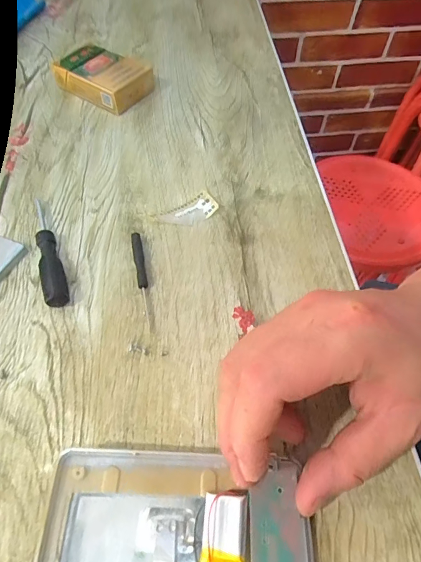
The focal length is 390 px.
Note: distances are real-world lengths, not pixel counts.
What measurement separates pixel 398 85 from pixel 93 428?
115.0 centimetres

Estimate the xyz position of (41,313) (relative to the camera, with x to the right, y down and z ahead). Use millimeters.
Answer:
(-113, 21, 257)

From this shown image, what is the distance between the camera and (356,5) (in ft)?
2.719

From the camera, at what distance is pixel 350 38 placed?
2.951ft

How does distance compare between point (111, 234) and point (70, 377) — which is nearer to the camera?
point (70, 377)

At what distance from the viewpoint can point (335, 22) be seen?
2.823 feet

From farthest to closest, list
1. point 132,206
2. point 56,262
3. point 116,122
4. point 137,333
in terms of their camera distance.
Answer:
point 116,122 → point 132,206 → point 56,262 → point 137,333

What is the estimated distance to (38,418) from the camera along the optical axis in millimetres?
220

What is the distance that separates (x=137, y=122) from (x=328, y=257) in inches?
8.89

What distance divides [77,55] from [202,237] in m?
0.250

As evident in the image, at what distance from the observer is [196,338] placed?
24.7 cm

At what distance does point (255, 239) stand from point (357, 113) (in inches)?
38.29

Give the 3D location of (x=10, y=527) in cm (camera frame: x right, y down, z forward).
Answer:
(-10.0, 12.3, 19.2)

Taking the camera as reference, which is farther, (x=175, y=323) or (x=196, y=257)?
(x=196, y=257)

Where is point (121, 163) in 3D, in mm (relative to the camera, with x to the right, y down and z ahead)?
(-78, -103, 338)

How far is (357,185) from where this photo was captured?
0.758 metres

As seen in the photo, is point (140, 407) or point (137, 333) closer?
point (140, 407)

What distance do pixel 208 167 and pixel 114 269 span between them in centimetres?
12.6

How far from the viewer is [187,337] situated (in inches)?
9.76

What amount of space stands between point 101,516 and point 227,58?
17.22 inches

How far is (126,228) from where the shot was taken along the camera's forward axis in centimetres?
29.7

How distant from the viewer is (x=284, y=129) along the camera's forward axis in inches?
14.22

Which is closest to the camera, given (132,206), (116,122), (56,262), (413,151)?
(56,262)
